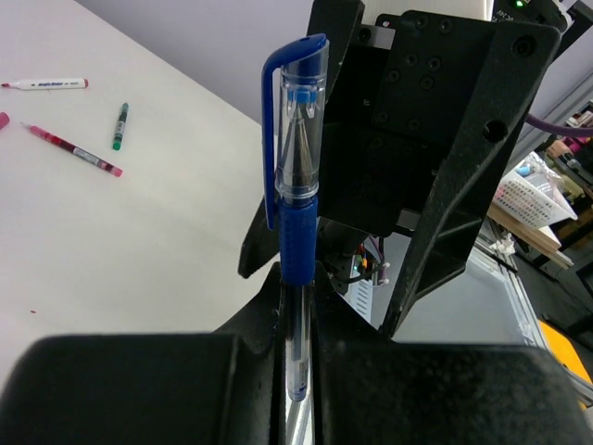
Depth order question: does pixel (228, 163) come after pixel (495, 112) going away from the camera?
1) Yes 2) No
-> 1
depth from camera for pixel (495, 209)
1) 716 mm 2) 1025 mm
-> 2
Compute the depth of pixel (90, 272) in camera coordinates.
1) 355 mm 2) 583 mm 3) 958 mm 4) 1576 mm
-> 1
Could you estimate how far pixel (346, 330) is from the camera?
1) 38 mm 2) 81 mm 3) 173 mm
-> 2
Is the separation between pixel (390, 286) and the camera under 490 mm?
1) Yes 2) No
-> 2
